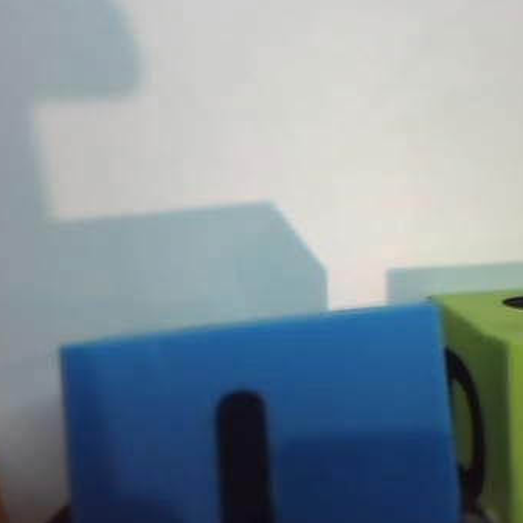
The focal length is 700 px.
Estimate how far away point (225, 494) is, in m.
0.089
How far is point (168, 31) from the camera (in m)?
0.160
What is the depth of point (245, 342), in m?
0.092
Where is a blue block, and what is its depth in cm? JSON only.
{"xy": [258, 464], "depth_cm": 9.0}
